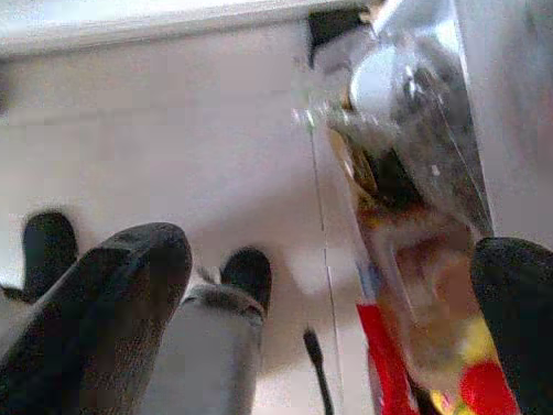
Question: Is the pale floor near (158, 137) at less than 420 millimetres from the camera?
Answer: Nope.

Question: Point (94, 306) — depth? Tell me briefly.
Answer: Roughly 65 millimetres from the viewpoint.

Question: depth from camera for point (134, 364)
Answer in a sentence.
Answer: Point (134, 364) sits about 78 millimetres away.

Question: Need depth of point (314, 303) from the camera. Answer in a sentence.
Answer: Point (314, 303) sits about 675 millimetres away.

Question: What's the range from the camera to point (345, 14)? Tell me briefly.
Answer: 584 millimetres, roughly.

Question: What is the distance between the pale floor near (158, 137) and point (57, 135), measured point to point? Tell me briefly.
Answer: roughly 140 millimetres

